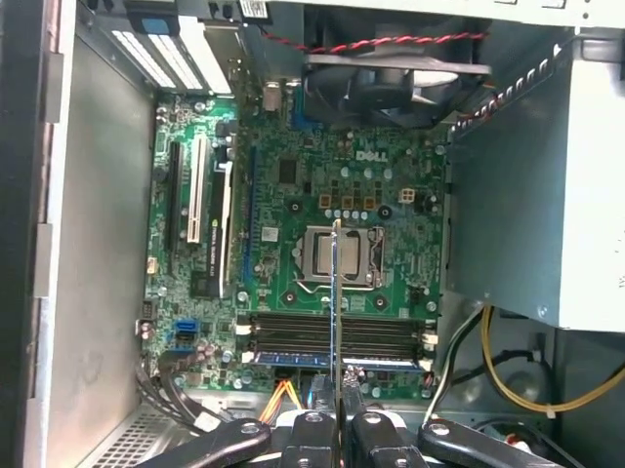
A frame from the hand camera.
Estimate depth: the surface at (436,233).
Roughly 325 mm
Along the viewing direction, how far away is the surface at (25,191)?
Roughly 161 mm
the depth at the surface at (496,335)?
Roughly 335 mm
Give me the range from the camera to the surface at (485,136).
Roughly 275 mm
